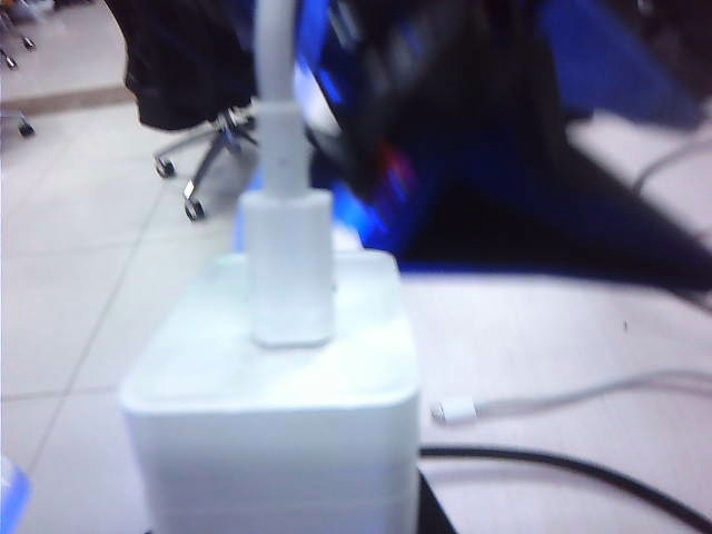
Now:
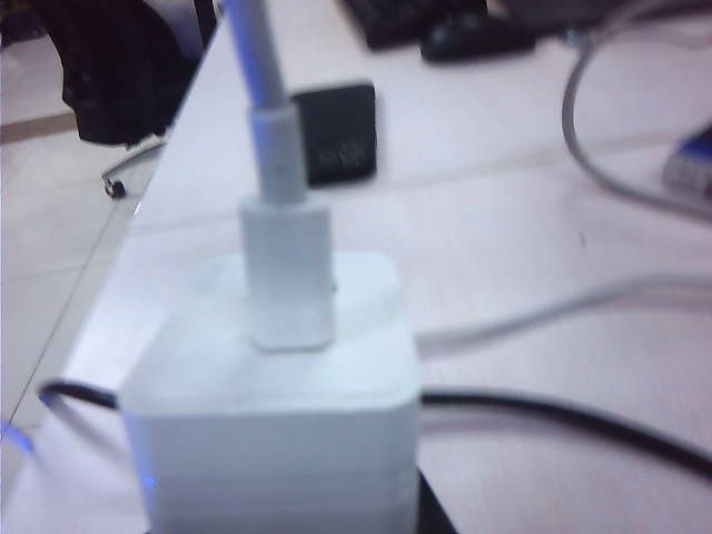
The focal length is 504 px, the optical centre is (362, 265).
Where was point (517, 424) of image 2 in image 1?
[570, 480]
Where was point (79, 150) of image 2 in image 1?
[131, 126]
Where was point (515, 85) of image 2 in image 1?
hidden
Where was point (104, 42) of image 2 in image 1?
[169, 35]
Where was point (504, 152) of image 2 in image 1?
hidden
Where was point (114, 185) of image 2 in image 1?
[165, 166]
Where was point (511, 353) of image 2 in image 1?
[566, 422]
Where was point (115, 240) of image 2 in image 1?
[164, 220]
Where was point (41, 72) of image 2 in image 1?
[92, 42]
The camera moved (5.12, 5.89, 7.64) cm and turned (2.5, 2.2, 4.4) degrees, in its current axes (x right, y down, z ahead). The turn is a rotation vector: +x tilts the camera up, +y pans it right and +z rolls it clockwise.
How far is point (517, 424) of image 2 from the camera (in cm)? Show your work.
Same point in image 1: (570, 480)
Lens distortion: small
Without the rotation = (570, 480) rotated by (-2.5, -2.2, -4.4) degrees = (568, 487)
Shift in y = 487 - 424 = 63 px
Pixels from centre = 487 - 265 = 222 px
Depth = (focal length * move down - pixels from centre * move ahead) / shift = (504 * 5.89 - 222 * 7.64) / 63 = (2968.56 - 1696.08) / 63 = 1272.48 / 63 = 20.2 cm
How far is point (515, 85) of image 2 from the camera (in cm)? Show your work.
Same point in image 1: hidden, so can't triangulate
Depth by eye ≈ 46.1 cm
